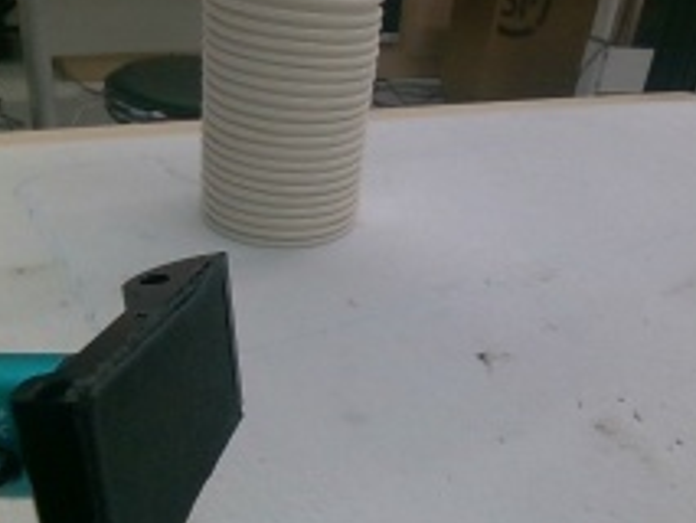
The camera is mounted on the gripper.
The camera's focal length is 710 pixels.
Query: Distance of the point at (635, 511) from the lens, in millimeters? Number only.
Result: 196
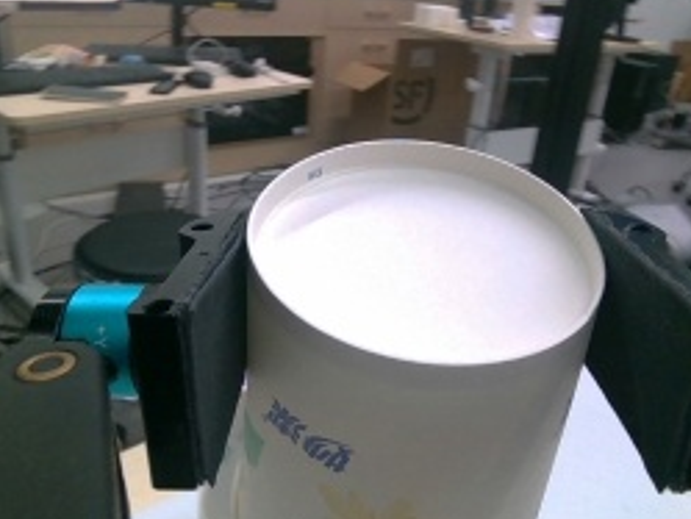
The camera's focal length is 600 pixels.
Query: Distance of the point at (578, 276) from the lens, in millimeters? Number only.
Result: 93
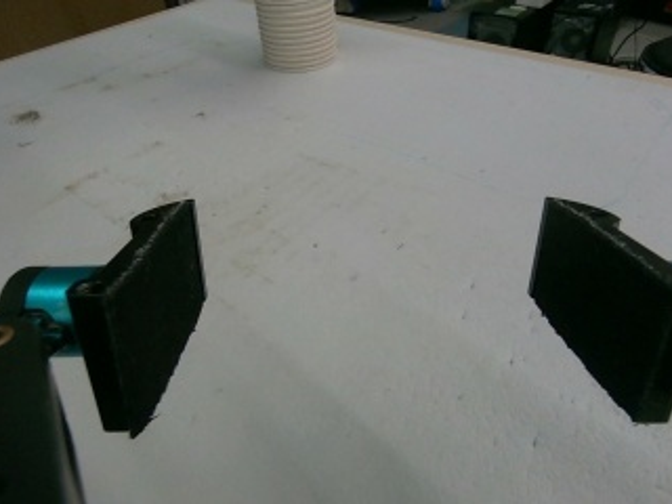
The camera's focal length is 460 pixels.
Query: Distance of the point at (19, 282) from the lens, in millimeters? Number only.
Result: 81
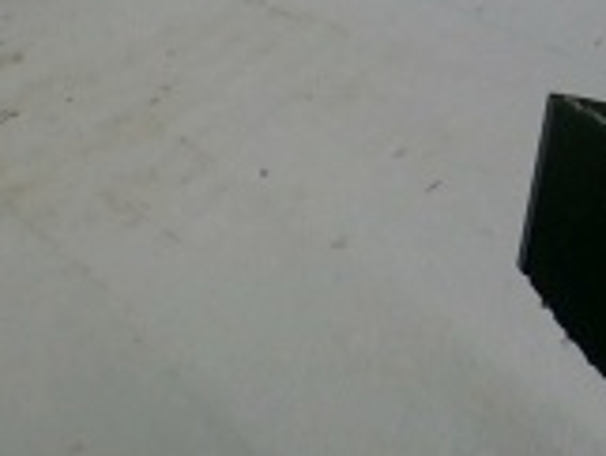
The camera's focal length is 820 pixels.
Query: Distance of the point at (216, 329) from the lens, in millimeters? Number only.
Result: 188
